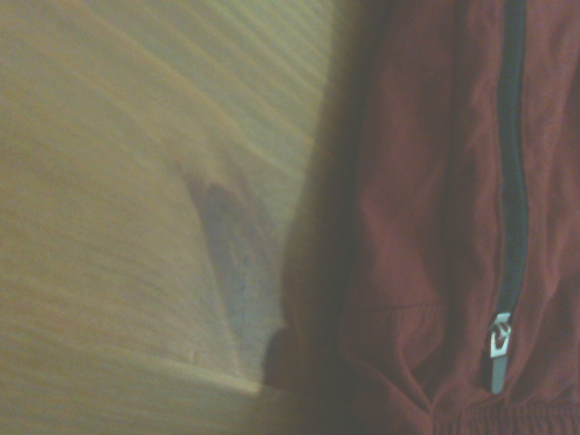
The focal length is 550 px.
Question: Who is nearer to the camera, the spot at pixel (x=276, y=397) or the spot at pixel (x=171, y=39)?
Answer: The spot at pixel (x=171, y=39)

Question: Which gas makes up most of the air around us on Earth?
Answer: Nitrogen makes up most of Earth's air.

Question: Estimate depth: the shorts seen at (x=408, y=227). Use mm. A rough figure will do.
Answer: 135 mm

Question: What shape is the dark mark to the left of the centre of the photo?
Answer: Tapered, like a pointed teardrop

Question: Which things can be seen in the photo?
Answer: A red garment with a dark zipper and a metal zipper pull, and a wooden surface.

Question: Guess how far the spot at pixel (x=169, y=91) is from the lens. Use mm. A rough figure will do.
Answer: 111 mm

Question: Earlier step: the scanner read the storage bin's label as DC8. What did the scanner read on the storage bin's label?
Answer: The label was read as DC8.

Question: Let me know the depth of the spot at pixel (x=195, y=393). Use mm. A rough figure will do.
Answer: 121 mm

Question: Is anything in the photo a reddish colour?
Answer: Yes, the fabric on the right is reddish.

